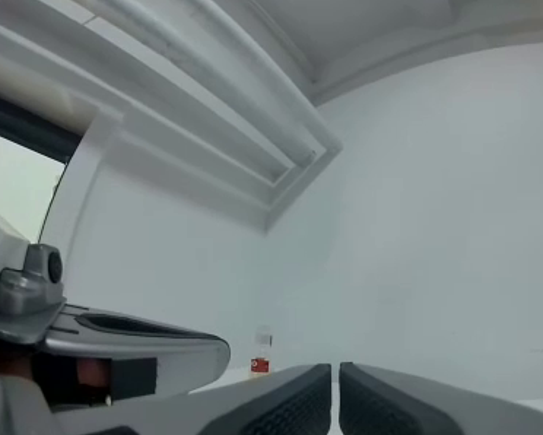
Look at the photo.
Pick the nearer of the surface at (269, 283) and the surface at (336, 276).

the surface at (336, 276)

Check: the red label nearer than 0.21 m to camera? Answer yes or no. (Use 'missing' if it's out of view.)

no

Say the depth of the surface at (485, 278).

0.480 m

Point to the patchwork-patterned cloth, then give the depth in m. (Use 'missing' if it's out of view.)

missing

